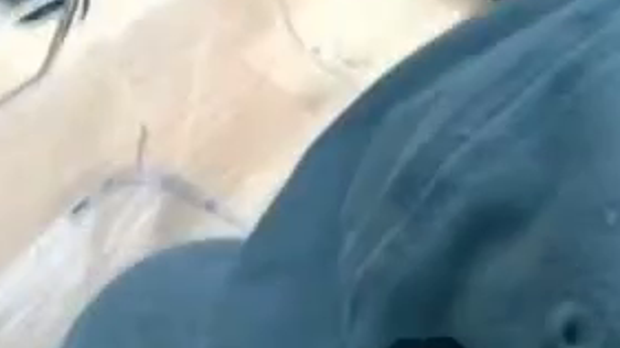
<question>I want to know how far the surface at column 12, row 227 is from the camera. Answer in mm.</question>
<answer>approximately 256 millimetres</answer>
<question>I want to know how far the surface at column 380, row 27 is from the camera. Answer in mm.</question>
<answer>approximately 395 millimetres</answer>
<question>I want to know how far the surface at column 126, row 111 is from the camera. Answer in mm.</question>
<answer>approximately 305 millimetres</answer>
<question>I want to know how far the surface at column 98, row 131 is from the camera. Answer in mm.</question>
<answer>approximately 294 millimetres</answer>
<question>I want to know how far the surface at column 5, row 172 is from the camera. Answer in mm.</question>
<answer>approximately 269 millimetres</answer>
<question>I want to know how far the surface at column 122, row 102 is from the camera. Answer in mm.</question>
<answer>approximately 307 millimetres</answer>
